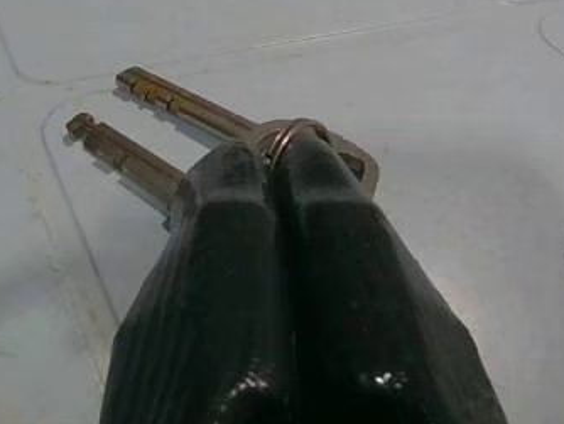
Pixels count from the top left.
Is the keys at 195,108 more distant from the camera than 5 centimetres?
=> Yes.
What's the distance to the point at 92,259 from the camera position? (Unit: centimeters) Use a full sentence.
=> The distance from the camera to the point at 92,259 is 10.3 centimetres.
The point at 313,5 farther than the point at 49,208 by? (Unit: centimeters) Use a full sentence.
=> The point at 313,5 sits deeper in the scene than the point at 49,208, by 4.1 centimetres.
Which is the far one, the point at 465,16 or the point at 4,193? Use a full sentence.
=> Comparing the point at 465,16 with the point at 4,193, the object at greater depth is the point at 465,16.
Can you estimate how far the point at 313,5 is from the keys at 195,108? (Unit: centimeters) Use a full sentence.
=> Measured point to point, the keys at 195,108 and the point at 313,5 are 4.3 centimetres apart.
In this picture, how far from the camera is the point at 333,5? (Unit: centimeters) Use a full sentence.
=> The depth at the point at 333,5 is 14.9 centimetres.
